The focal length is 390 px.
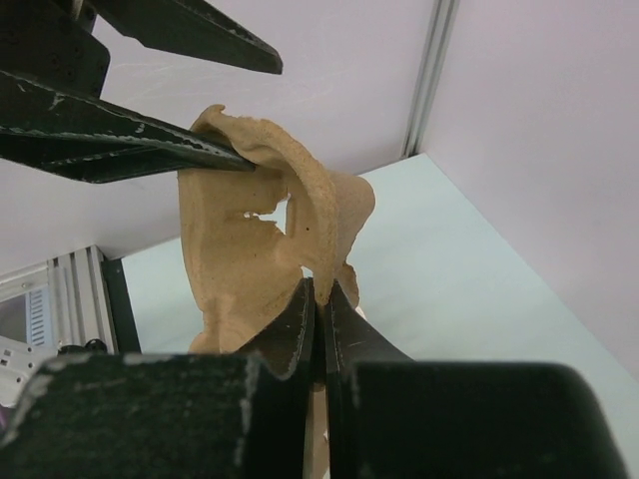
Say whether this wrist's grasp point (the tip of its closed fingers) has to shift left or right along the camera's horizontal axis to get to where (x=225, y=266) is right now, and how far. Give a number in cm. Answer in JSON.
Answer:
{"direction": "left", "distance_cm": 4.6}

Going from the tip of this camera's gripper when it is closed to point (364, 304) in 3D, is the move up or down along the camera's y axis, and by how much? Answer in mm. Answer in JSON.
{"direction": "down", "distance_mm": 95}

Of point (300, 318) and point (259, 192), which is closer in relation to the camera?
point (300, 318)

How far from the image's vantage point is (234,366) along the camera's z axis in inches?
1.35

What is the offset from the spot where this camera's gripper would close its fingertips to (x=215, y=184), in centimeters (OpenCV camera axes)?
(-4.5, -4.2, 1.7)

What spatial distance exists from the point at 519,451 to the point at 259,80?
2.324 feet

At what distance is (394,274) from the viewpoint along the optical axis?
0.729 m

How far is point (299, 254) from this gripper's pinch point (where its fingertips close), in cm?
4.0

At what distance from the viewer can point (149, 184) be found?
718mm

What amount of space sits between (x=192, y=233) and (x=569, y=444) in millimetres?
170

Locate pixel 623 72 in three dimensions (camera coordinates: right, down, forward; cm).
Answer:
(37.4, -21.2, 48.2)

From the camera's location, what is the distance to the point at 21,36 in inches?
5.64

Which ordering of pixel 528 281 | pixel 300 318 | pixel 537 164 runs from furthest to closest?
pixel 528 281 > pixel 537 164 > pixel 300 318

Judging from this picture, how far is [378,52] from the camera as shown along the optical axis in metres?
0.723

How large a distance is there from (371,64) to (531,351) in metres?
0.586

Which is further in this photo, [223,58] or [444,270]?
[444,270]

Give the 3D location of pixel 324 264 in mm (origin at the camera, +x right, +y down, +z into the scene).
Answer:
(0, 7, 116)

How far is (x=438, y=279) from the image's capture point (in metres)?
0.723

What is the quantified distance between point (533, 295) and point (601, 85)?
0.361 metres

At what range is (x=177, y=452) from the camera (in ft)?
0.098

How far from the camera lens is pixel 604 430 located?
0.031 meters

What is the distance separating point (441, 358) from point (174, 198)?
57.6 cm

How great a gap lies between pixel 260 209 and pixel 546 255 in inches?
26.31

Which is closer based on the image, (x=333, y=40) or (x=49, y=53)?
(x=49, y=53)

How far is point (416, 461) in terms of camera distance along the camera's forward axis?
29mm

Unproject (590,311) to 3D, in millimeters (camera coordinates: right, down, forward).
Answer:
(447, 117, 647)

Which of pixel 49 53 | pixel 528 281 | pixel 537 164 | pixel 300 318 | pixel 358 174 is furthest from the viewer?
pixel 358 174
